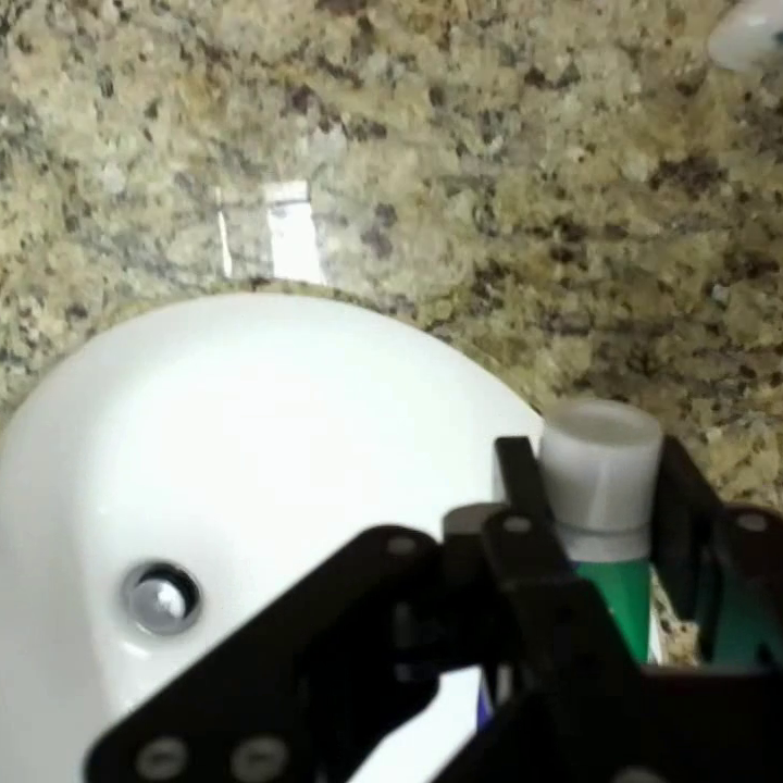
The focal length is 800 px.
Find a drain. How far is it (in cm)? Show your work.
Location: (161, 596)
Opposite edges: (123, 599), (200, 599)
Size in the image = 200 - 123 = 77 px
True size ≈ 3.4 cm
Depth = focal length * true size / size in the image = 800 * 3.4 / 77 = 35.3 cm
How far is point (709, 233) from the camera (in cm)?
29.8
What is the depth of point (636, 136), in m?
0.292
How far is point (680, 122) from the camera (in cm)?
29.0
